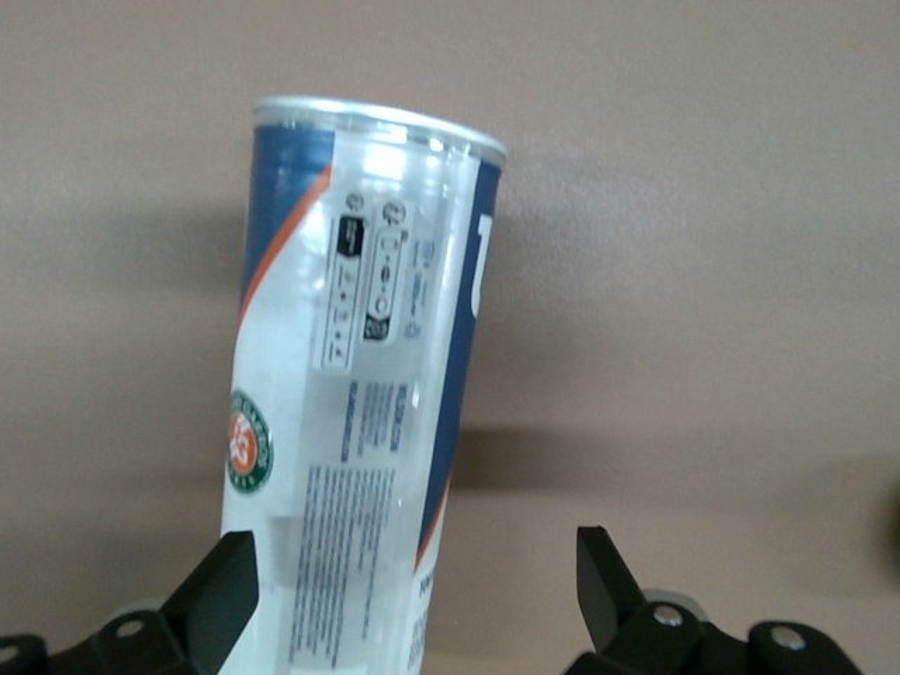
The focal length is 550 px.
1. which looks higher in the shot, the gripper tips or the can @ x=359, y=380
The can @ x=359, y=380.
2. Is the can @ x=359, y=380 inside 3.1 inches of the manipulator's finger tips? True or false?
True.
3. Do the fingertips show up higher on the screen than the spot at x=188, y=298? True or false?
False.
